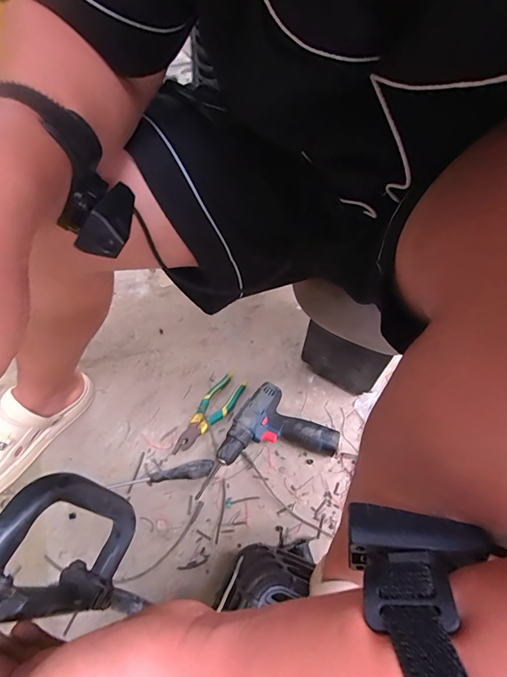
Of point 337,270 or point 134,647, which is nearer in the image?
point 134,647

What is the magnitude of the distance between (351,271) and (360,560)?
29.1 cm

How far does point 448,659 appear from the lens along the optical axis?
0.138 meters

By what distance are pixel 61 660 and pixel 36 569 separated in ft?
1.965

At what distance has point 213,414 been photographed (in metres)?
0.780

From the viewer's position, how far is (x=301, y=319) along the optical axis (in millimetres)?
927

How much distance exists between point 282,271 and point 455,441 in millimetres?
305

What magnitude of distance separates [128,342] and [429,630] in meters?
0.817

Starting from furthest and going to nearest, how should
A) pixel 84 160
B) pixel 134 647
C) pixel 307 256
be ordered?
pixel 307 256
pixel 84 160
pixel 134 647

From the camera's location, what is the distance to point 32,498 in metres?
0.223

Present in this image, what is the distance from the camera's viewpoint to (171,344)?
882 mm

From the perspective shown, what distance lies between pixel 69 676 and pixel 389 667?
12.1 centimetres

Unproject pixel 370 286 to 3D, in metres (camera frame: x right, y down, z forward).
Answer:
(0.127, -0.056, 0.425)

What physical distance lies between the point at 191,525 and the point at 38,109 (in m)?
0.645

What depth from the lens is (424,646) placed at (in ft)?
0.471

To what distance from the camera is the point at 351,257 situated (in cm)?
41.3

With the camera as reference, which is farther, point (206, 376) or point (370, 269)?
point (206, 376)

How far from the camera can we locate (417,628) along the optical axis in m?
0.149

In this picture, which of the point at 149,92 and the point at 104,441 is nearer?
the point at 149,92

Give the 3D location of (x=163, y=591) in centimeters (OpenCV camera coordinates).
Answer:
(-14.4, 40.3, 62.2)

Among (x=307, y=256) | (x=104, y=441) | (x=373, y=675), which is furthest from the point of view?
(x=104, y=441)

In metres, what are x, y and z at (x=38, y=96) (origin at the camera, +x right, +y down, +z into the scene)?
(-0.130, -0.146, 0.235)

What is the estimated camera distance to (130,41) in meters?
0.279
